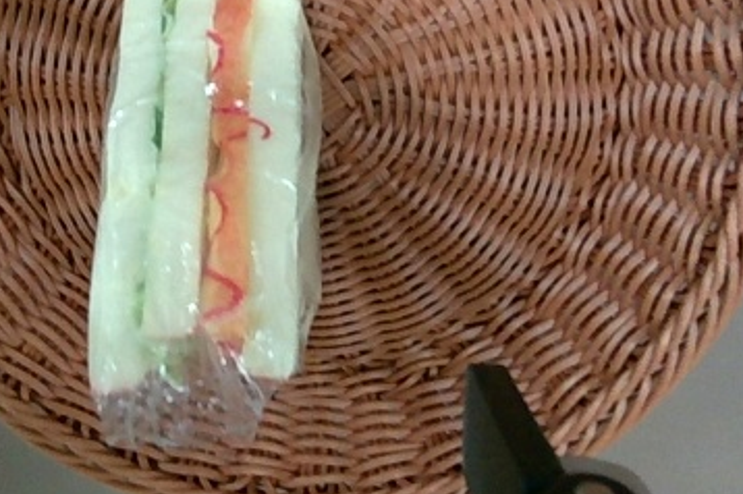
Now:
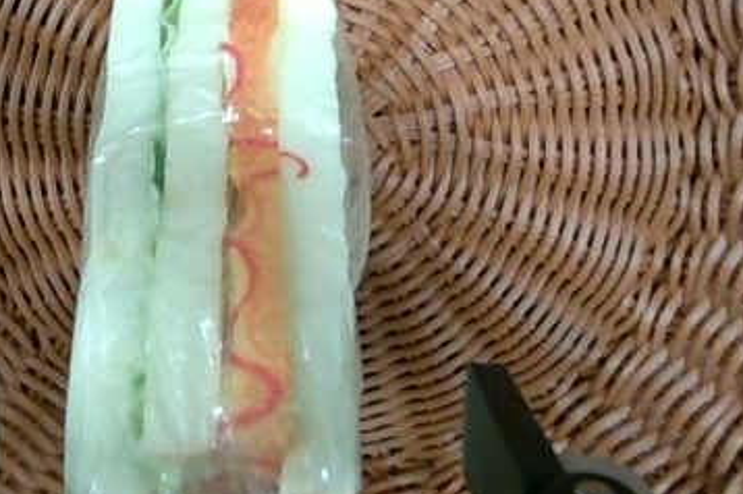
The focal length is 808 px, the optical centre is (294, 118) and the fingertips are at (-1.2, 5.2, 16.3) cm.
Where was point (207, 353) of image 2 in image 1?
[186, 267]
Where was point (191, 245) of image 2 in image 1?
[179, 190]
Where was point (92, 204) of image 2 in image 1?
[107, 157]
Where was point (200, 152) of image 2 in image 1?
[188, 119]
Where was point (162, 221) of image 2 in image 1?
[159, 171]
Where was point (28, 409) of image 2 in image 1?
[65, 313]
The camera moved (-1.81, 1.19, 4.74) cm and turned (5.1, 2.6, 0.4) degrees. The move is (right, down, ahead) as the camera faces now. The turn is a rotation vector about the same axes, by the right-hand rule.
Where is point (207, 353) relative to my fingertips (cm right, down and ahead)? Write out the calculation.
In image 1: (186, 267)
Lens distortion: small
Corrected for the turn = (186, 267) rotated by (-5.1, -2.6, -0.4) degrees = (147, 345)
Parallax in x = 147 − 207 = -60 px
Pixels from centre = 147 − 294 = -147 px
Depth = (focal length × move right − pixels from centre × move ahead) / parallax = (808 × (-1.81) − (-147) × 4.74) / (-60) = (-1462.48 − (-696.78)) / (-60) = -765.7 / (-60) = 12.8 cm
Right of the camera = (x − centre x) × depth / focal length = (207 − 294) × 12.8 / 808 = -1.4 cm
Down from the camera = (y − centre y) × depth / focal length = (353 − 118) × 12.8 / 808 = 3.7 cm
From the fingertips = (right, down, depth) − fingertips = (-1.4, 3.7, 12.8) − (-1.2, 5.2, 16.3) = (-0.2, -1.5, -3.5) cm
Would closing now pinch that exact spot? no
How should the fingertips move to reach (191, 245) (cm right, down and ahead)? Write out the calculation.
In image 1: (179, 190)
Lens distortion: small
Corrected for the turn = (179, 190) rotated by (-5.1, -2.6, -0.4) degrees = (140, 265)
Parallax in x = 140 − 191 = -51 px
Pixels from centre = 140 − 294 = -154 px
Depth = (focal length × move right − pixels from centre × move ahead) / parallax = (808 × (-1.81) − (-154) × 4.74) / (-51) = (-1462.48 − (-729.96)) / (-51) = -732.52 / (-51) = 14.4 cm
Right of the camera = (x − centre x) × depth / focal length = (191 − 294) × 14.4 / 808 = -1.8 cm
Down from the camera = (y − centre y) × depth / focal length = (245 − 118) × 14.4 / 808 = 2.3 cm
From the fingertips = (right, down, depth) − fingertips = (-1.8, 2.3, 14.4) − (-1.2, 5.2, 16.3) = (-0.6, -2.9, -1.9) cm
Would closing now pinch that exact spot? no
